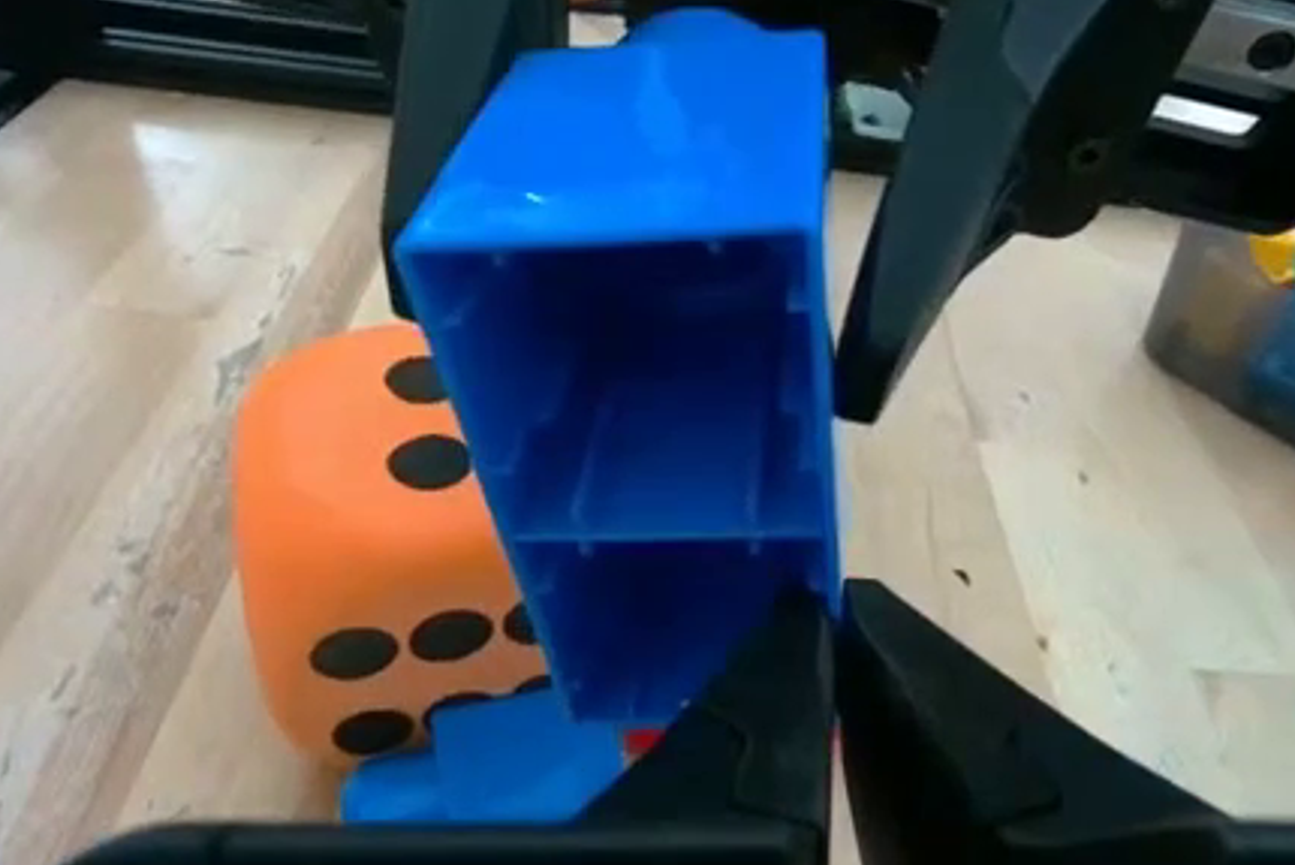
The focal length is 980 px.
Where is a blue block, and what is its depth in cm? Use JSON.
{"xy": [567, 194], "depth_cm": 8.1}
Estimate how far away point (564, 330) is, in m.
0.108
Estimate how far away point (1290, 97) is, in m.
0.149
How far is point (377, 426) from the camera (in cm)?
20.5
